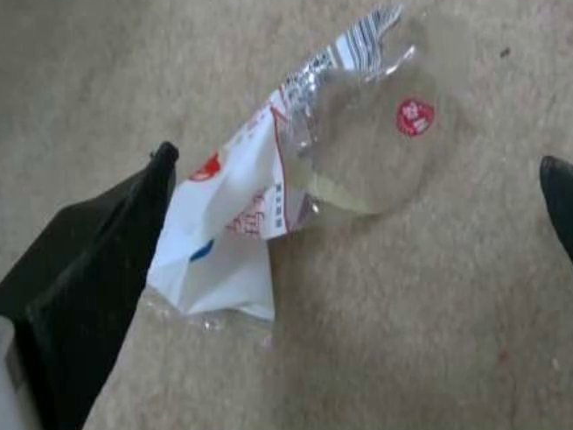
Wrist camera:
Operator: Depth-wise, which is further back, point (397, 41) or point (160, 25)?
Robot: Point (160, 25)
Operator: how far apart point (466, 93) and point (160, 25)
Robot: About 4.8 inches
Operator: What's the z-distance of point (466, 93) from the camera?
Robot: About 5.6 inches
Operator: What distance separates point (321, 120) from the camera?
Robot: About 6.0 inches
